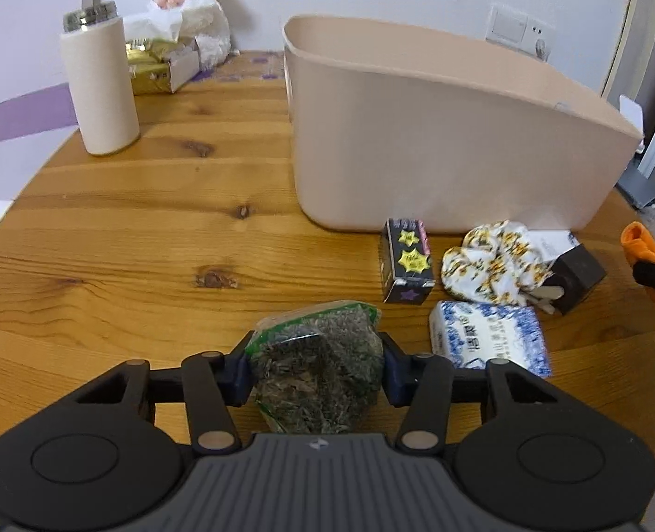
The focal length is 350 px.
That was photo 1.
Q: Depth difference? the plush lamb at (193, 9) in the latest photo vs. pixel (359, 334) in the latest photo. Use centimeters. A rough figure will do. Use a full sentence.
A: The depth of the plush lamb at (193, 9) in the latest photo minus the depth of pixel (359, 334) in the latest photo comes out to 26 cm.
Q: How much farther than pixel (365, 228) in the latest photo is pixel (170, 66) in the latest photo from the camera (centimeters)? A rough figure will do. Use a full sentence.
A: The front-to-back separation from pixel (365, 228) in the latest photo back to pixel (170, 66) in the latest photo is 15 cm.
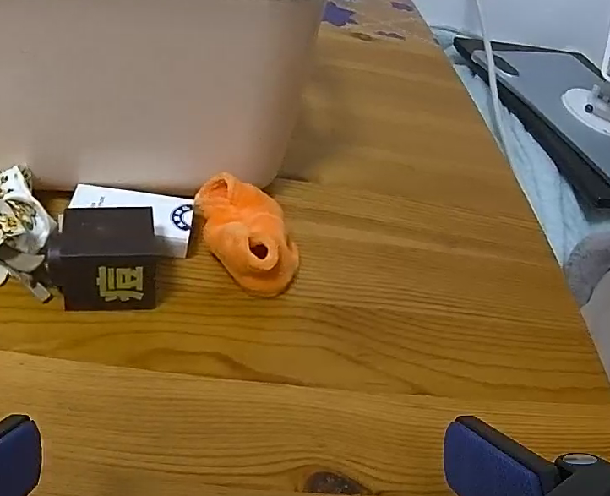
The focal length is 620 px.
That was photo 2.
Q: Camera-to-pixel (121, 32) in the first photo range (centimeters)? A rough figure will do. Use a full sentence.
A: Along the camera's viewing axis, pixel (121, 32) in the first photo is 22 cm out.
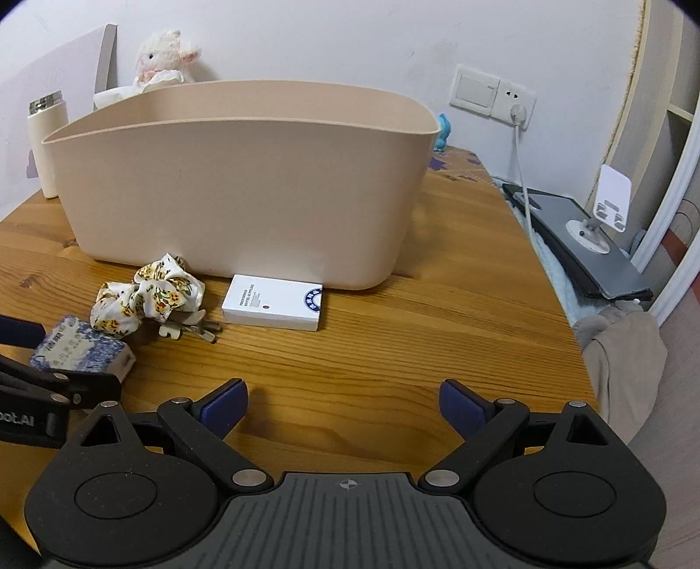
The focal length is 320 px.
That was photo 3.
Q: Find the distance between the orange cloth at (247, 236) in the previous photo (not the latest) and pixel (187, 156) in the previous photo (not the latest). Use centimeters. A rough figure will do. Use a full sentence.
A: The 3D distance between the orange cloth at (247, 236) in the previous photo (not the latest) and pixel (187, 156) in the previous photo (not the latest) comes to 6 cm.
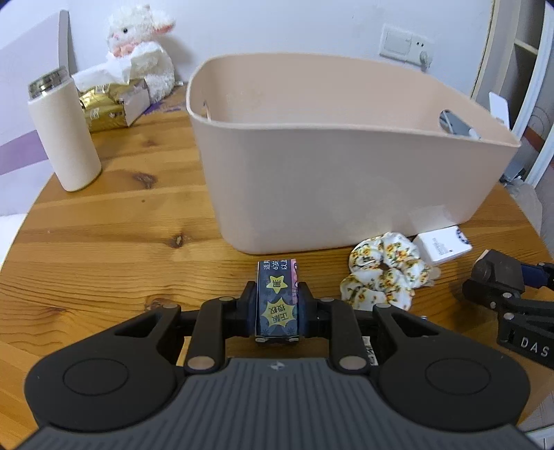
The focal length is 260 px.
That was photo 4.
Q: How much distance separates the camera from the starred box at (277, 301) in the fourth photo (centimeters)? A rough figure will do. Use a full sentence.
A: Relative to the camera, the starred box at (277, 301) in the fourth photo sits at a depth of 12 cm.
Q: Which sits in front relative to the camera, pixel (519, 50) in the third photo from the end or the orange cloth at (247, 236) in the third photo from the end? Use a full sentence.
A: Depth-wise, of pixel (519, 50) in the third photo from the end and the orange cloth at (247, 236) in the third photo from the end, the nearer is the orange cloth at (247, 236) in the third photo from the end.
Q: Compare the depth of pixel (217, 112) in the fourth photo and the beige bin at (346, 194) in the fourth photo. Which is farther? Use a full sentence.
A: Comparing the beige bin at (346, 194) in the fourth photo and pixel (217, 112) in the fourth photo, the more distant object is pixel (217, 112) in the fourth photo.
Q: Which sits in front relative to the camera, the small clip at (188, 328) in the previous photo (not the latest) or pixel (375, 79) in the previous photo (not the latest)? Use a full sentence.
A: Of the small clip at (188, 328) in the previous photo (not the latest) and pixel (375, 79) in the previous photo (not the latest), the shallower in depth is the small clip at (188, 328) in the previous photo (not the latest).
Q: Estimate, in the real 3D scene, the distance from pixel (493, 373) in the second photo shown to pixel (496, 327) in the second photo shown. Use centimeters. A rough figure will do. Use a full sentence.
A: A string stretched from pixel (493, 373) in the second photo shown to pixel (496, 327) in the second photo shown would measure 3 cm.
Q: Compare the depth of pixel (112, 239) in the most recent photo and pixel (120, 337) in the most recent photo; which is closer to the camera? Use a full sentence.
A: Weighing pixel (112, 239) in the most recent photo against pixel (120, 337) in the most recent photo for camera distance, the nearer is pixel (120, 337) in the most recent photo.
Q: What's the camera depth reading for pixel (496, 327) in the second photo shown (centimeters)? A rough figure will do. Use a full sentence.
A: The distance from the camera to pixel (496, 327) in the second photo shown is 30 cm.
